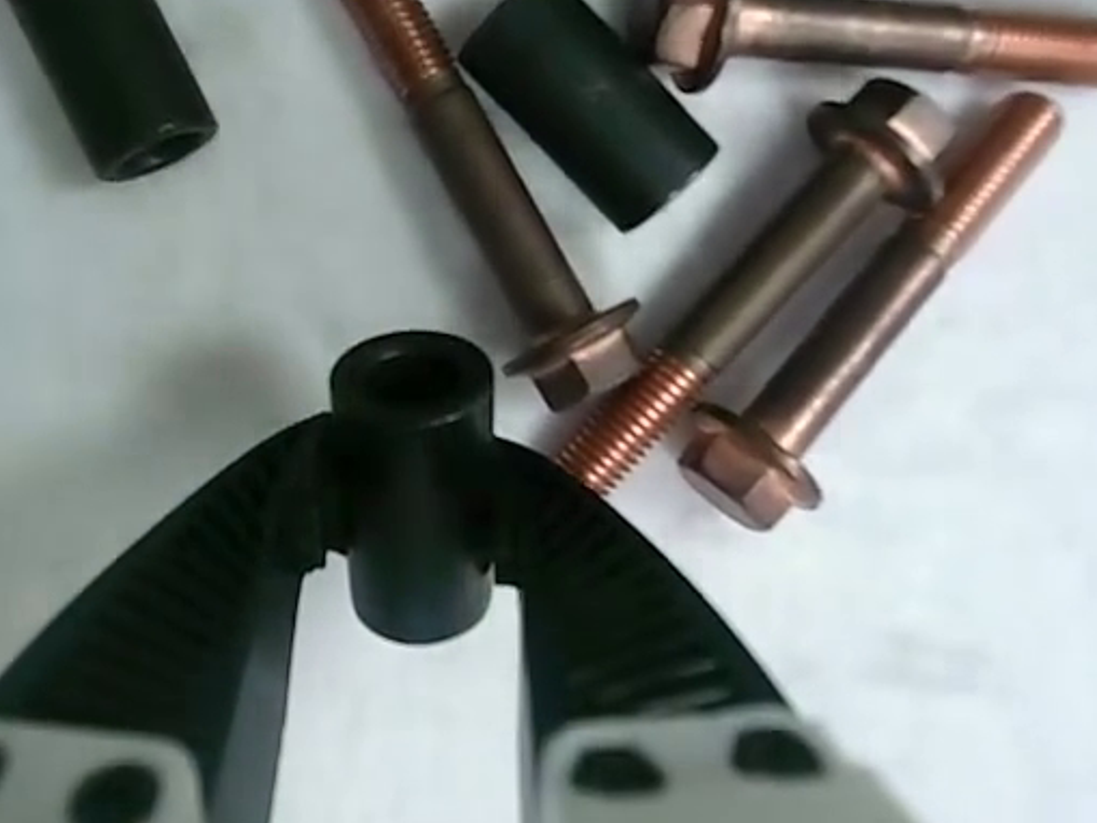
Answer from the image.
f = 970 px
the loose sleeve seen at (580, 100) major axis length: 1.4 in
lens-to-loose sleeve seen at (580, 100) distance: 5.2 in
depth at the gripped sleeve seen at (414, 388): 4.9 in
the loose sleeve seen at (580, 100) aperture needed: 0.7 in
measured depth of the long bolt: 5.5 in
